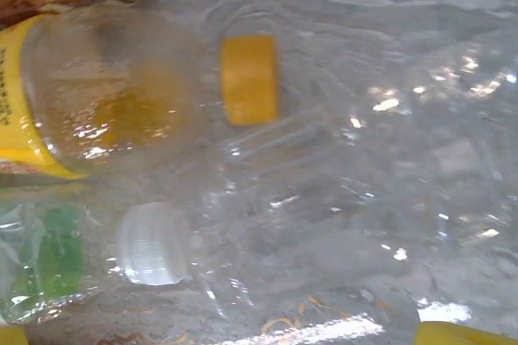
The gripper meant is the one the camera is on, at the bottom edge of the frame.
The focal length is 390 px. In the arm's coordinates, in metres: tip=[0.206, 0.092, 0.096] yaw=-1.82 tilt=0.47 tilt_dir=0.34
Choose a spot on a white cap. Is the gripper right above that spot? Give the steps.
White cap: at (154, 235)
Where the gripper would land: (271, 264)
Error right in the image ~ -0.037 m
Error up in the image ~ 0.019 m
Image right, in the arm's axes = (cos(yaw), sin(yaw)) = (cos(-1.82), sin(-1.82)) = (-0.247, -0.969)
Image up, in the arm's axes = (-sin(yaw), cos(yaw)) = (0.969, -0.247)
Move = error right * image right + error up * image up = -0.037 * (-0.247, -0.969) + 0.019 * (0.969, -0.247) = (0.028, 0.031) m
Target = tip + move = (0.206, 0.092) + (0.028, 0.031) = (0.234, 0.123) m
Length of the move = sqrt(0.028**2 + 0.031**2) = 0.042 m
Lined up (within 0.02 m)? 0.042 >= 0.02, so no
